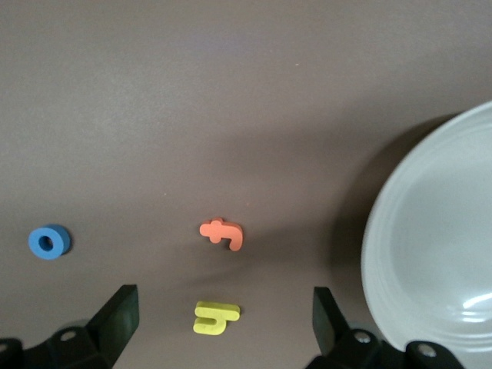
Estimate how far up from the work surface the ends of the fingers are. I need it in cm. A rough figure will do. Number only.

5

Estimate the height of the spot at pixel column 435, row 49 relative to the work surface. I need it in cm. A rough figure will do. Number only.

0

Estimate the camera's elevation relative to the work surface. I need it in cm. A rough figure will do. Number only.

20

